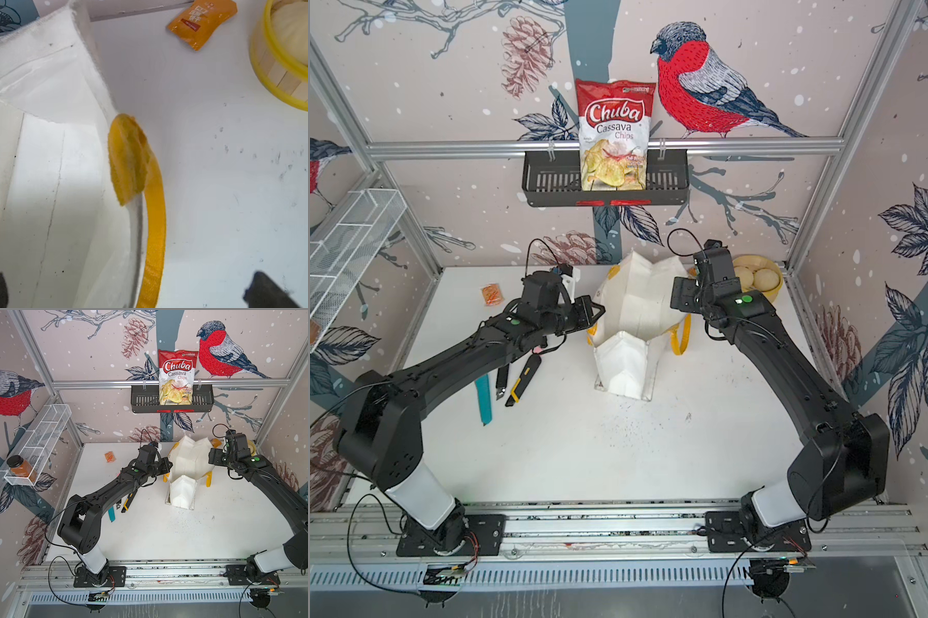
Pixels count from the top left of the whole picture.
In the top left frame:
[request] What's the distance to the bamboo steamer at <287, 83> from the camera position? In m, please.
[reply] 0.36 meters
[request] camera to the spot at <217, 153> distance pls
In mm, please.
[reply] 371 millimeters
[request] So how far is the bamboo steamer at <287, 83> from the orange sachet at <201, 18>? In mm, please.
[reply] 150 millimeters
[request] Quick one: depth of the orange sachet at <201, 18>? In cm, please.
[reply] 41 centimeters
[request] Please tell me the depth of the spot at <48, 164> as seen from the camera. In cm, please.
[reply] 37 centimeters
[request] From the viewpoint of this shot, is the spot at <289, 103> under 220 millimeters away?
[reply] no
